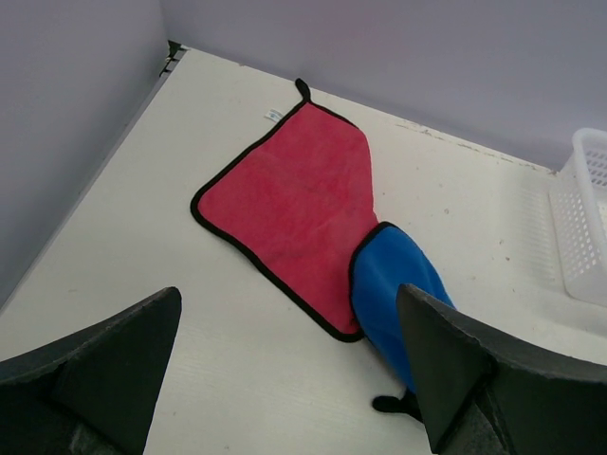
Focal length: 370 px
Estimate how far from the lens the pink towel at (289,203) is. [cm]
49.7
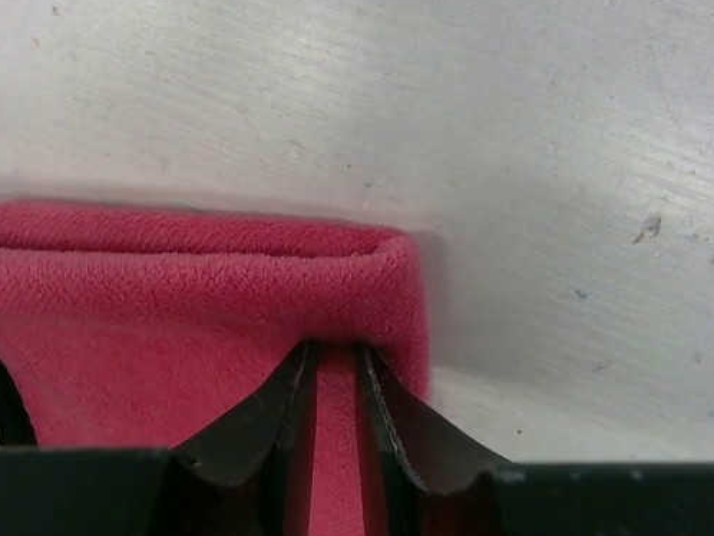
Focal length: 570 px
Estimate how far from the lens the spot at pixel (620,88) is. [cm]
10.4
